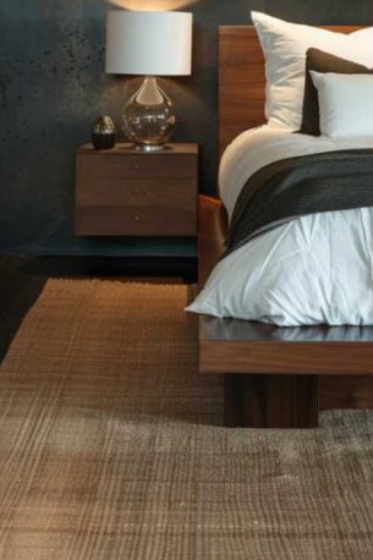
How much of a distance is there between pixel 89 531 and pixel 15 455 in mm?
541

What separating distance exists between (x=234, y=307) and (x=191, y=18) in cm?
279

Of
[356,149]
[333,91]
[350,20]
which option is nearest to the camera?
[356,149]

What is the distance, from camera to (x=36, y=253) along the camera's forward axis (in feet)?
20.6

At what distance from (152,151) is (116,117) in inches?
18.4

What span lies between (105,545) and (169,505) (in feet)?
0.86

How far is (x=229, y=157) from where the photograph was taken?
5455 mm

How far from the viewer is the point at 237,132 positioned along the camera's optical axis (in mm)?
5982

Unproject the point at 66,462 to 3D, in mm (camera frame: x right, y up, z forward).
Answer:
(-274, -415, 3079)

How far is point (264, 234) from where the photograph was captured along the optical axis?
3447mm

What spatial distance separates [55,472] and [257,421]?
2.00 feet

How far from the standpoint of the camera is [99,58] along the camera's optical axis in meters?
6.14

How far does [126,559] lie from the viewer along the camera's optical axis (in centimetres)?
250

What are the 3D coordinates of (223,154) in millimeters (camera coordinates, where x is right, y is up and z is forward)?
(165, 561, 5921)

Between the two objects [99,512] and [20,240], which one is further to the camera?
[20,240]

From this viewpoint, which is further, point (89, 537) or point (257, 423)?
point (257, 423)

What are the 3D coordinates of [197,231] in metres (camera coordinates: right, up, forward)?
(0.05, 0.21, 5.80)

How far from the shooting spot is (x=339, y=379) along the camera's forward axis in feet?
11.5

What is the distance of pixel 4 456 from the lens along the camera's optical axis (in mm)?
3124

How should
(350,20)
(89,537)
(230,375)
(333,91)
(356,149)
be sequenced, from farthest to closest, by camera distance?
(350,20) → (333,91) → (356,149) → (230,375) → (89,537)

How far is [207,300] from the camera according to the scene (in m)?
3.44

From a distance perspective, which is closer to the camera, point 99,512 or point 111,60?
point 99,512

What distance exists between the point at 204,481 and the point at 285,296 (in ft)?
2.01
